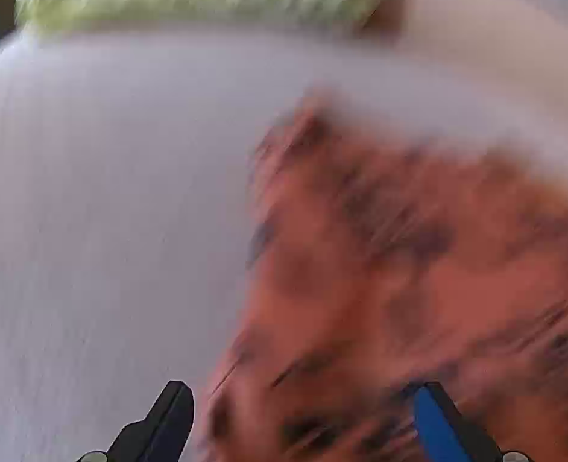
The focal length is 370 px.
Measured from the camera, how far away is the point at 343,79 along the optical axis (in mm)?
408

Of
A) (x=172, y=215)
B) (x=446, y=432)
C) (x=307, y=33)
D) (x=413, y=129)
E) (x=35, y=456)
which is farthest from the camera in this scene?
(x=307, y=33)

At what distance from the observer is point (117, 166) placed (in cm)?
28.6

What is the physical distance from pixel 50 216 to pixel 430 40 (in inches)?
23.73

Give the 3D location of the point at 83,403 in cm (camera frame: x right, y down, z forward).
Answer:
(-11.9, 9.5, 17.6)

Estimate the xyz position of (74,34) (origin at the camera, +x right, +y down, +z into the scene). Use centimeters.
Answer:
(-30.6, -30.2, 42.9)

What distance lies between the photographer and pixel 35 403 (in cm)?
17.0

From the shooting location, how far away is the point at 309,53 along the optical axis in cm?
44.2

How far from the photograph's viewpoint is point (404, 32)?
54.5 cm

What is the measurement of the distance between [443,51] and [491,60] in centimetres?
8.8

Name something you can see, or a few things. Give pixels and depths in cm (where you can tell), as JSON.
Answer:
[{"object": "bed", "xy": [32, 237], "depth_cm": 24.8}, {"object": "orange flowered cloth", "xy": [454, 310]}]

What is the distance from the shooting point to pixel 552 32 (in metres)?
0.48

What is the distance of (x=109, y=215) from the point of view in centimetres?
26.4

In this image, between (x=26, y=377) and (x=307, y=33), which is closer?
(x=26, y=377)

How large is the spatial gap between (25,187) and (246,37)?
1.106 feet

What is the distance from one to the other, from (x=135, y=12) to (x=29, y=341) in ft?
1.46

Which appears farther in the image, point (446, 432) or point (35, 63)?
point (35, 63)

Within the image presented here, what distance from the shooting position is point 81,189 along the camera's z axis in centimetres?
27.7
